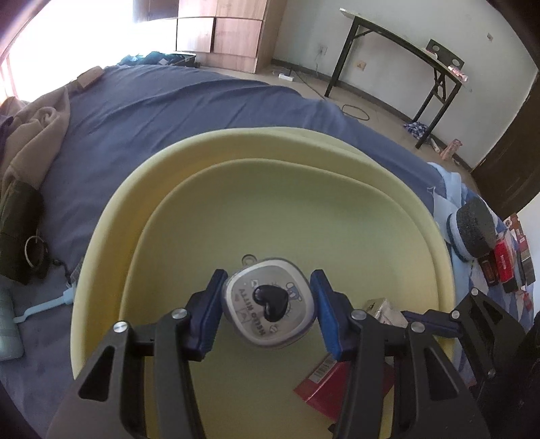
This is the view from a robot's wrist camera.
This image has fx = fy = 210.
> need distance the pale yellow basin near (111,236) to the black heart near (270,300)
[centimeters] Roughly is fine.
roughly 8 cm
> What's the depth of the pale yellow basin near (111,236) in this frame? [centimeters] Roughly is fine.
roughly 8 cm
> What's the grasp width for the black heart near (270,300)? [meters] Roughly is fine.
roughly 0.01 m
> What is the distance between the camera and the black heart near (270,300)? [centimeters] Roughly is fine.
roughly 8 cm
